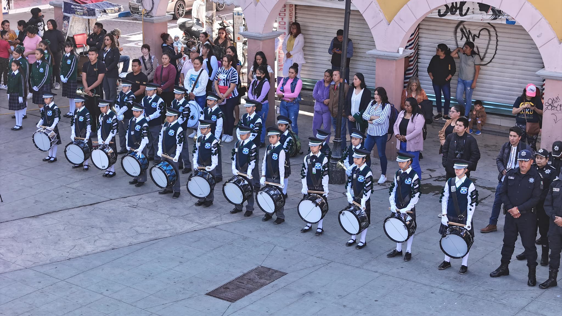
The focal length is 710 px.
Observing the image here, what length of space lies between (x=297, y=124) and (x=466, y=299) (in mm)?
8697

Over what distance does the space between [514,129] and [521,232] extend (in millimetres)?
1977

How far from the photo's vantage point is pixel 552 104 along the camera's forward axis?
1297cm

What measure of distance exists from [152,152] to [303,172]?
15.6 ft

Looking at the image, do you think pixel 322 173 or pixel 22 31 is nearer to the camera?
pixel 322 173

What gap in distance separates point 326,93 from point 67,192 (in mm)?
5567

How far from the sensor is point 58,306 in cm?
923

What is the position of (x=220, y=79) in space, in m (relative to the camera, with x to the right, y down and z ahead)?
(-1.35, -1.76, 15.84)

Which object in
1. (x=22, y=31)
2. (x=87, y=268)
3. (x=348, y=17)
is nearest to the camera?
(x=87, y=268)

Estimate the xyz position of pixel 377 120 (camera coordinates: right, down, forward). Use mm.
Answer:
(1851, -722, 13570)

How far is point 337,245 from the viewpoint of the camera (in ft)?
36.5

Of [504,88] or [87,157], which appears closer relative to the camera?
[87,157]

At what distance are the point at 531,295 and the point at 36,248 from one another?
24.1 ft

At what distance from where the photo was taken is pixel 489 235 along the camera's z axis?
37.6 ft

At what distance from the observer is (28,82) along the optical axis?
1911cm

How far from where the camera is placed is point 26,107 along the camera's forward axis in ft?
60.8

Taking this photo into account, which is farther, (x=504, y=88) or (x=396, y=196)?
(x=504, y=88)

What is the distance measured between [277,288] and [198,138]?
3.71 metres

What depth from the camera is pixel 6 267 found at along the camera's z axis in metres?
10.4

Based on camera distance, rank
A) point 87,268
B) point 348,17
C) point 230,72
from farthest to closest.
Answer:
point 230,72, point 348,17, point 87,268

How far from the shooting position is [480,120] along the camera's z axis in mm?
16734

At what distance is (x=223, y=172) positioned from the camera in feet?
47.6

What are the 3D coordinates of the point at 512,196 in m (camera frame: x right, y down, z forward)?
(3.20, 0.53, 9.78)
